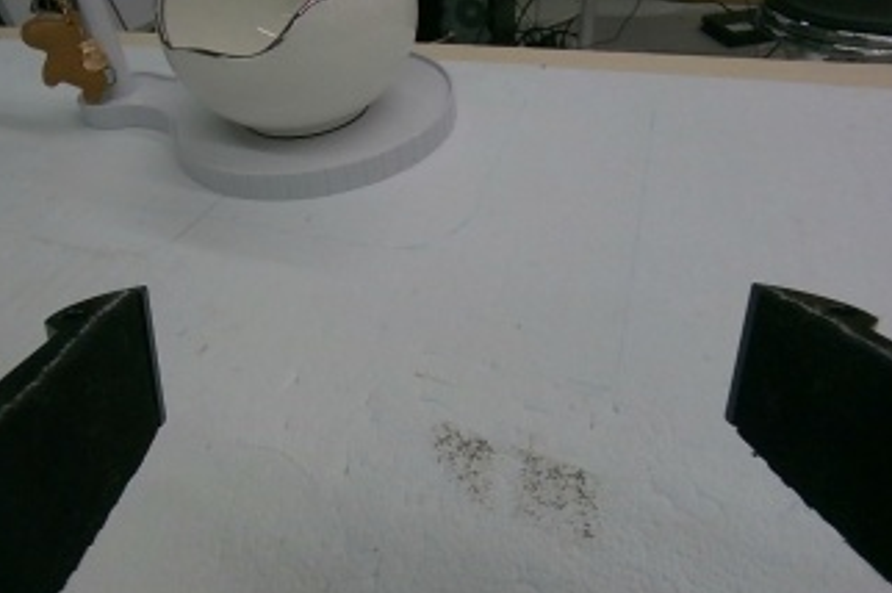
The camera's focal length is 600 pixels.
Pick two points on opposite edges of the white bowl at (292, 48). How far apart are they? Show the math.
Physical span ≈ 12.4 cm
Opposite edges: (164, 44), (411, 44)
Span in the image = 411 - 164 = 247 px
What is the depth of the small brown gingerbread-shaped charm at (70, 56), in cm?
38.0
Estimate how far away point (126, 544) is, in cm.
17.6
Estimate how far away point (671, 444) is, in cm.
18.1
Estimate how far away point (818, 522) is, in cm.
15.9
